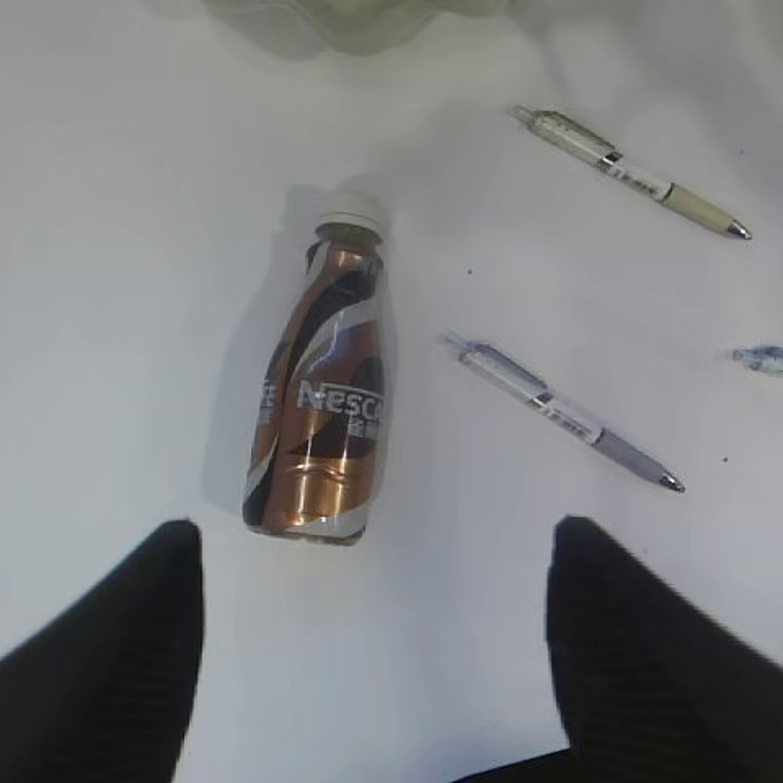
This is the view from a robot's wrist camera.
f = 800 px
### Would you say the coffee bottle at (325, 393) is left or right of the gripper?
left

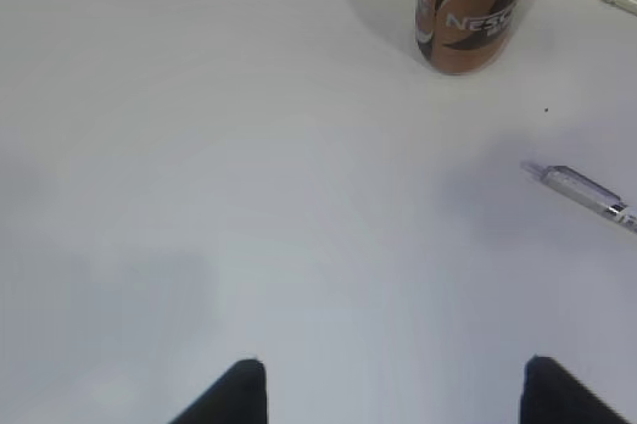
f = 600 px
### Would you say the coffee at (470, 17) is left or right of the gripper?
right

